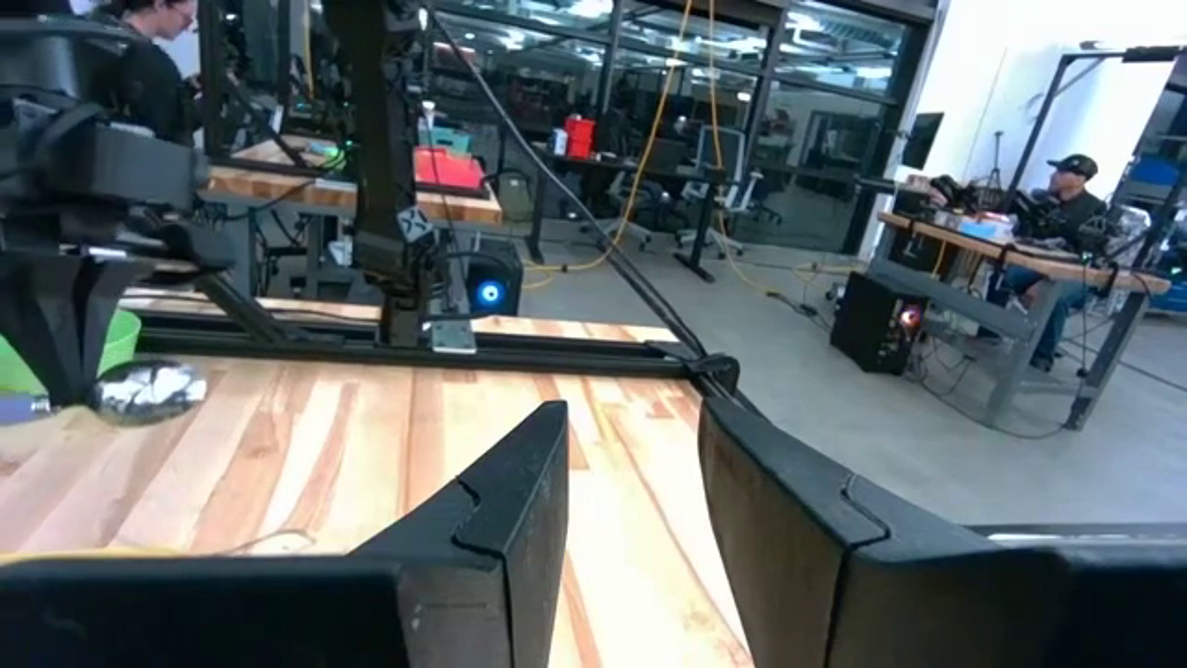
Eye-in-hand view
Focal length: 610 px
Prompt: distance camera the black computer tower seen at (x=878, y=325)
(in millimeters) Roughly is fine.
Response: 3355 mm

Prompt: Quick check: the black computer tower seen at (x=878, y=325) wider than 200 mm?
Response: Yes

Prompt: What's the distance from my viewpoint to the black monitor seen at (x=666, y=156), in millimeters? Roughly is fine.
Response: 4517 mm

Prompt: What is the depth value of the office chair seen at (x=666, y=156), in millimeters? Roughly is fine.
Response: 4517 mm

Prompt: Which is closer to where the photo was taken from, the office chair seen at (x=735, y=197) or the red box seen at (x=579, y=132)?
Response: The red box

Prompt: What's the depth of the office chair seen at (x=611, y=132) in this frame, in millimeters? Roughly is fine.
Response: 4262 mm

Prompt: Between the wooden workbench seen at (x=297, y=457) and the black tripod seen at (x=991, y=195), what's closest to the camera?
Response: The wooden workbench

